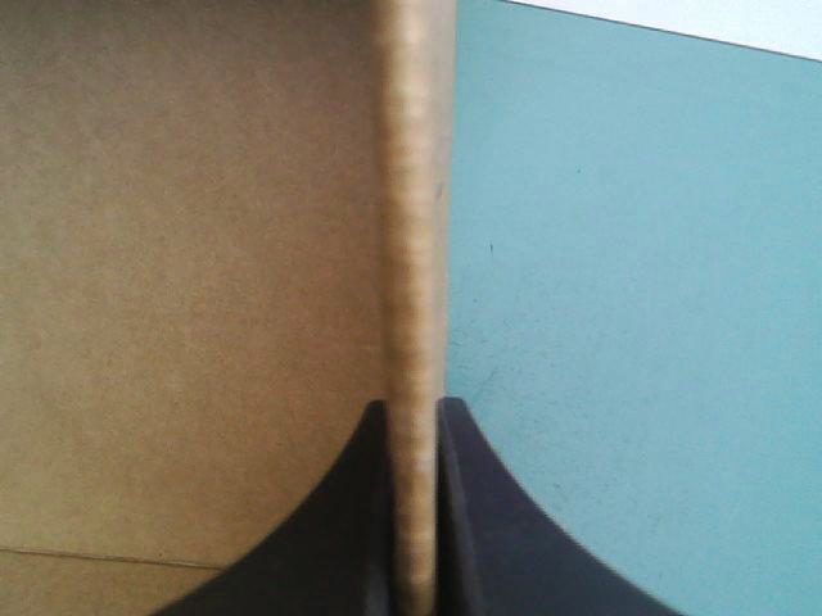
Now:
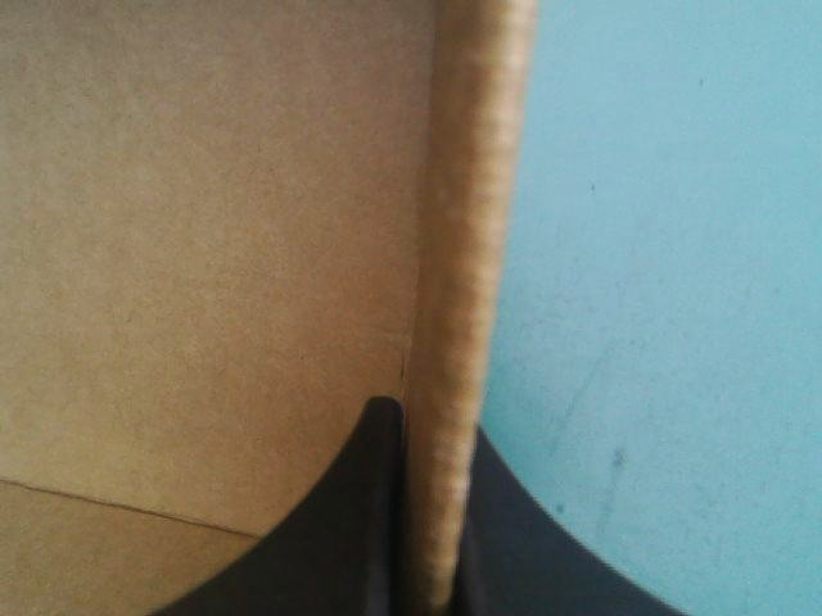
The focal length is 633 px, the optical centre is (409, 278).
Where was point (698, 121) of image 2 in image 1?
[567, 201]
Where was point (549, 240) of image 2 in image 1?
[450, 285]
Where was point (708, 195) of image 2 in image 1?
[572, 256]
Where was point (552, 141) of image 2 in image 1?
[458, 211]
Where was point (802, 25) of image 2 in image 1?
[649, 135]
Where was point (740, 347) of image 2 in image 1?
[590, 371]
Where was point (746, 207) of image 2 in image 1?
[600, 266]
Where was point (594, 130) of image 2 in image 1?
[489, 204]
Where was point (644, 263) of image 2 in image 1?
[521, 305]
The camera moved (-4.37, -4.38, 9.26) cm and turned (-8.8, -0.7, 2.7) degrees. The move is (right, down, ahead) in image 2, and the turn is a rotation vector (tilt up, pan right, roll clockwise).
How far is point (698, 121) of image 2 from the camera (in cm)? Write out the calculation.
In image 1: (567, 201)
Lens distortion: small
Corrected for the turn = (567, 201) rotated by (8.8, 0.7, -2.7) degrees = (574, 91)
Shift in x = 574 - 698 = -124 px
Pixels from centre = 574 - 409 = 165 px
Depth = (focal length × move right - pixels from centre × move ahead) / shift = (633 × (-4.37) - 165 × 9.26) / (-124) = (-2766.21 - 1527.9) / (-124) = -4294.11 / (-124) = 34.6 cm
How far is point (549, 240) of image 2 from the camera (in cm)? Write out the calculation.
In image 1: (450, 285)
Lens distortion: small
Corrected for the turn = (450, 285) rotated by (8.8, 0.7, -2.7) degrees = (456, 185)
Shift in x = 456 - 549 = -93 px
Pixels from centre = 456 - 409 = 47 px
Depth = (focal length × move right - pixels from centre × move ahead) / shift = (633 × (-4.37) - 47 × 9.26) / (-93) = (-2766.21 - 435.22) / (-93) = -3201.43 / (-93) = 34.4 cm
